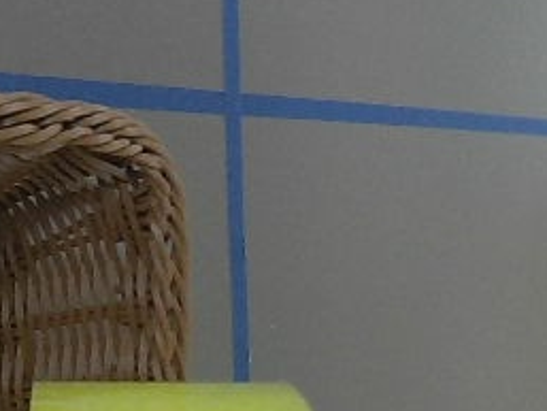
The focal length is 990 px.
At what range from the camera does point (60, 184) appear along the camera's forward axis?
0.32 meters

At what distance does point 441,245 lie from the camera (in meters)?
0.56

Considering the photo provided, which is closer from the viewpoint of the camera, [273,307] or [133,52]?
[133,52]

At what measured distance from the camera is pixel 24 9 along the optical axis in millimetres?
362

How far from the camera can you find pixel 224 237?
0.44 meters

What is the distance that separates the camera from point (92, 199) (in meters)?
0.32

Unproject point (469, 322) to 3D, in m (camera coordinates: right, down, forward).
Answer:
(0.110, 0.067, 0.582)

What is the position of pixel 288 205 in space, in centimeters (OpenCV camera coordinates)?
(0.7, 0.0, 46.9)

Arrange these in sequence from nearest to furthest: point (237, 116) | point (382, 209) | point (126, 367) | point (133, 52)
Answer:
1. point (126, 367)
2. point (133, 52)
3. point (237, 116)
4. point (382, 209)

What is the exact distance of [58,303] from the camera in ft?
1.07

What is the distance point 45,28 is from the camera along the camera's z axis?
0.37 metres

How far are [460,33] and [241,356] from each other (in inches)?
9.41

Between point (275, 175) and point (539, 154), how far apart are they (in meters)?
0.24

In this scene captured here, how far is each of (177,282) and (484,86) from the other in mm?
327

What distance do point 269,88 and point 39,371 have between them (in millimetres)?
189

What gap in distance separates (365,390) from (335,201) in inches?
3.88

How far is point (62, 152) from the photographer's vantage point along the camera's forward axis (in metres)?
0.30

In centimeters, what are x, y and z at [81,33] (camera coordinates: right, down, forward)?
(-7.4, -6.7, 38.2)

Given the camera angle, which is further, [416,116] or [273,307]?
[416,116]

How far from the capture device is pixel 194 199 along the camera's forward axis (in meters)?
0.42

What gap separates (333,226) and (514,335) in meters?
0.18

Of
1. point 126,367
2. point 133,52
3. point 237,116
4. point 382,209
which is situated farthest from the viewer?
point 382,209

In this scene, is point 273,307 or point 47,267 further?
point 273,307
